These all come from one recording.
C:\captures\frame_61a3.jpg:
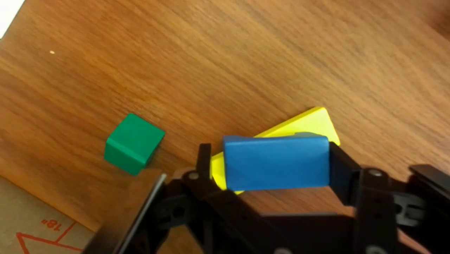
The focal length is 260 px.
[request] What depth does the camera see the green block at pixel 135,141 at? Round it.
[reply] 0.18 meters
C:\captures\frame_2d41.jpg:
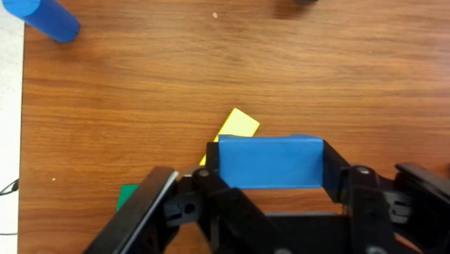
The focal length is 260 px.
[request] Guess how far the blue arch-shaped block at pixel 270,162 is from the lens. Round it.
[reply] 0.15 meters
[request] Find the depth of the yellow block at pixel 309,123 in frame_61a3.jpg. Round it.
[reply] 0.18 meters
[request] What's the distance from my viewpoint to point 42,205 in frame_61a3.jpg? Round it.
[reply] 0.19 meters
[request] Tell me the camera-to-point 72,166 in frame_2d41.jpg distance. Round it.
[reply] 0.26 meters
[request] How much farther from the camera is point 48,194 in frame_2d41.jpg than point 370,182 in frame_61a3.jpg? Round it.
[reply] 0.15 meters
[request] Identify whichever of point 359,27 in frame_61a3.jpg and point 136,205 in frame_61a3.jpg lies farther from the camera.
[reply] point 359,27 in frame_61a3.jpg
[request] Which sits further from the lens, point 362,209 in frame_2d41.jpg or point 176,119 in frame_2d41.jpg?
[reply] point 176,119 in frame_2d41.jpg
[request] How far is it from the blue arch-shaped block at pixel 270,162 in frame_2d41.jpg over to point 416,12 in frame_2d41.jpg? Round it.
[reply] 0.26 meters
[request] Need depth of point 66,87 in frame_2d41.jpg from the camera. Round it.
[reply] 0.26 meters
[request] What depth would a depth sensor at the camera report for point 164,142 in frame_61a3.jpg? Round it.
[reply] 0.19 meters
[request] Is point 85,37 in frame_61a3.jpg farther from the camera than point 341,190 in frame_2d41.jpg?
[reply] yes
